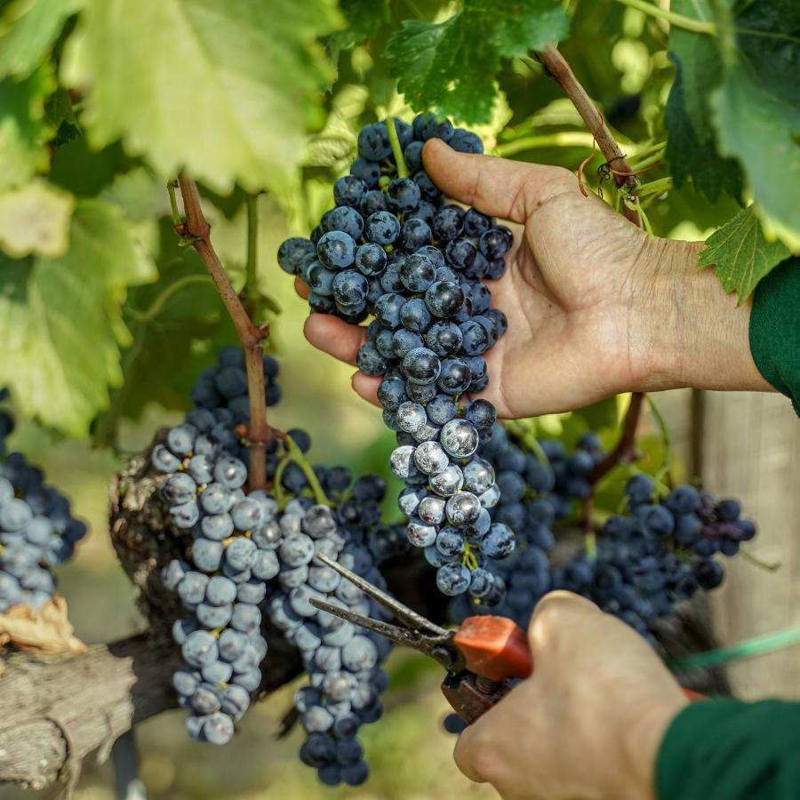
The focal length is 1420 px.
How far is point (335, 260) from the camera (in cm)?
53.7
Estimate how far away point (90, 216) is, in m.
0.467
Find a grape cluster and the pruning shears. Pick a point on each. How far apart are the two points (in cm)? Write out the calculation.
Grape cluster: pixel (420, 335), depth ≈ 52.9 cm
Pruning shears: pixel (453, 649), depth ≈ 51.7 cm
Difference in the image plane ≈ 11.5 cm
Depth difference = 52.9 - 51.7 = 1.2 cm
Straight-line distance = sqrt(difference in the image plane^2 + depth difference^2) = sqrt(11.5^2 + 1.2^2) = 11.6 cm
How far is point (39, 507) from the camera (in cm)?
63.1
